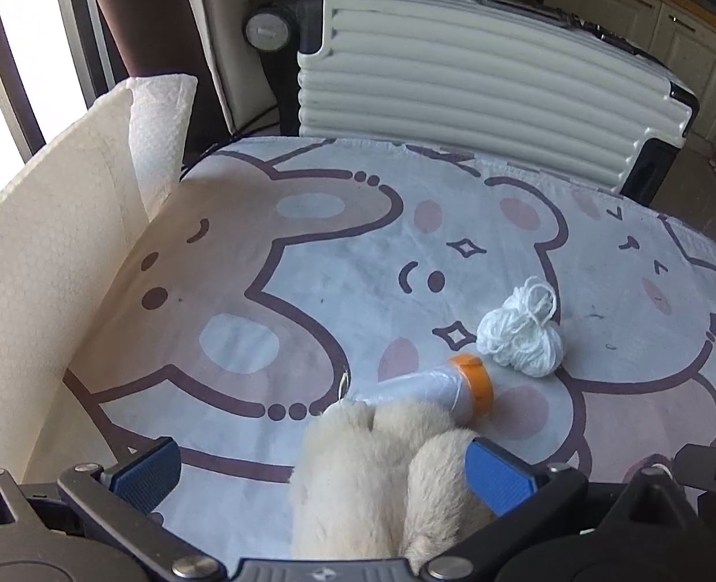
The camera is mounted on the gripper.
- So is the spot at pixel [184, 497] further from the camera than 30 cm, would you say?
- no
- Which is nearer to the camera, would you say: the spot at pixel [284, 463] or the spot at pixel [459, 234]? Answer in a sentence.
- The closer one is the spot at pixel [284, 463].
- Depth to the spot at pixel [22, 408], please. Tell me briefly.
- Looks like 22.9 cm.
- Less than 30 cm from the camera: is that where the spot at pixel [439, 117] is?
- no
